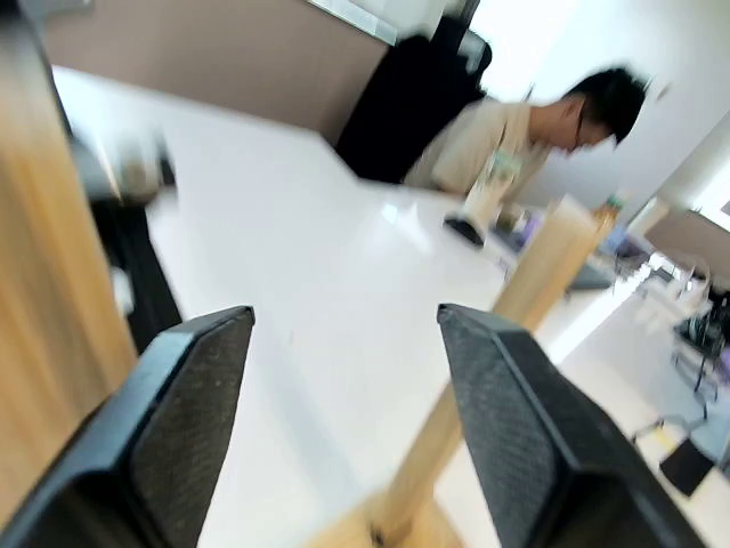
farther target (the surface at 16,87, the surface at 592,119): the surface at 592,119
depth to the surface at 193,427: 0.068 meters
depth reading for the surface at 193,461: 0.068 meters
